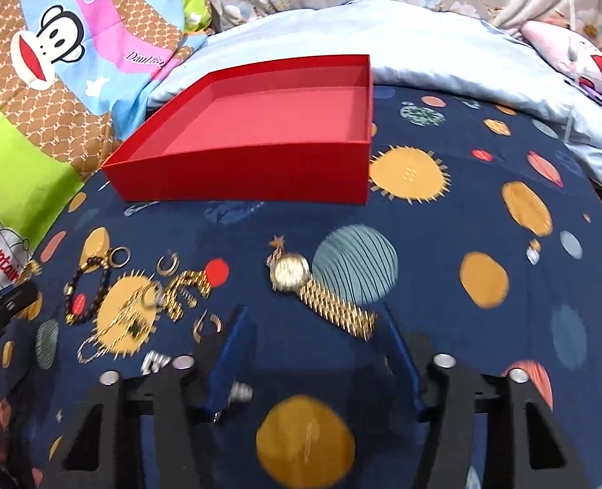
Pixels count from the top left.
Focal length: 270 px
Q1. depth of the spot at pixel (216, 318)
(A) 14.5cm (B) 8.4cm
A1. A

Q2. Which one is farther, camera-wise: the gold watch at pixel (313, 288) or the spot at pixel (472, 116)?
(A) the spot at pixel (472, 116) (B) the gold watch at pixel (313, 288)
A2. A

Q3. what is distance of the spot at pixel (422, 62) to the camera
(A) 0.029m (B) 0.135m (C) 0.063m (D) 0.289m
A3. D

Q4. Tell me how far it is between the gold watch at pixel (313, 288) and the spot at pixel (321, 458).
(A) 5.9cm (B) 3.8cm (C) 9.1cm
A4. C

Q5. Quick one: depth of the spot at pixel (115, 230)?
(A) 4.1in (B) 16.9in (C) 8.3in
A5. C

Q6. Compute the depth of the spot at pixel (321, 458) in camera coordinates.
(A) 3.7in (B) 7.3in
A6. A

